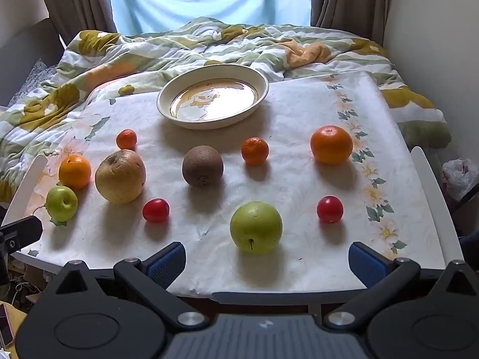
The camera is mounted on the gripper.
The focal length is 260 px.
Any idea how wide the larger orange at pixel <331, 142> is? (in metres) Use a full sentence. The real-world width of the larger orange at pixel <331, 142> is close to 0.057 m.
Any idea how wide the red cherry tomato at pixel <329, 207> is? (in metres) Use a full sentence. The real-world width of the red cherry tomato at pixel <329, 207> is close to 0.030 m.
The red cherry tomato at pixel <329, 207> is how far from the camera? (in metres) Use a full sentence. The red cherry tomato at pixel <329, 207> lies at roughly 0.279 m from the camera.
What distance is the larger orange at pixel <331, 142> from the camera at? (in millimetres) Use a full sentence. From the viewpoint of this photo, the larger orange at pixel <331, 142> is 321 mm away.
